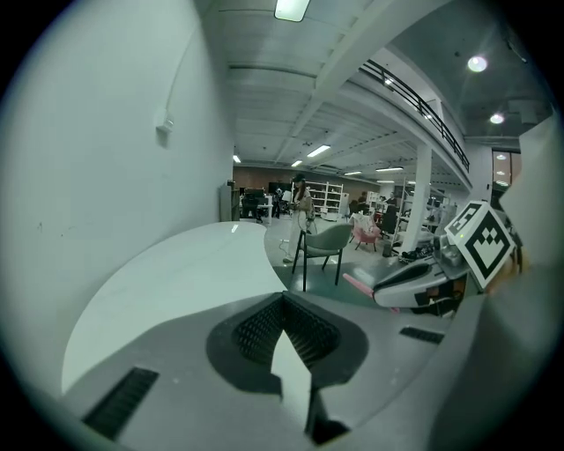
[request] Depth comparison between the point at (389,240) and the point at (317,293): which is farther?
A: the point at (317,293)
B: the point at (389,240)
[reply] B: the point at (389,240)
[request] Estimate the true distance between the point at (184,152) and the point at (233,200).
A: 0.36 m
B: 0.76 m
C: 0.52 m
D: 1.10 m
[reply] D: 1.10 m
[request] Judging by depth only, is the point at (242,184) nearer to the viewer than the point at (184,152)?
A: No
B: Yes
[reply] A: No
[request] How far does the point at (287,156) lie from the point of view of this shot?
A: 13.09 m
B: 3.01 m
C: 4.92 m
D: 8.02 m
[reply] C: 4.92 m
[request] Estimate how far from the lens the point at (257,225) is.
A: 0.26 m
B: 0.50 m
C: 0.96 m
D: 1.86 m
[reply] C: 0.96 m
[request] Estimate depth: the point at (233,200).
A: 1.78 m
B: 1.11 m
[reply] A: 1.78 m
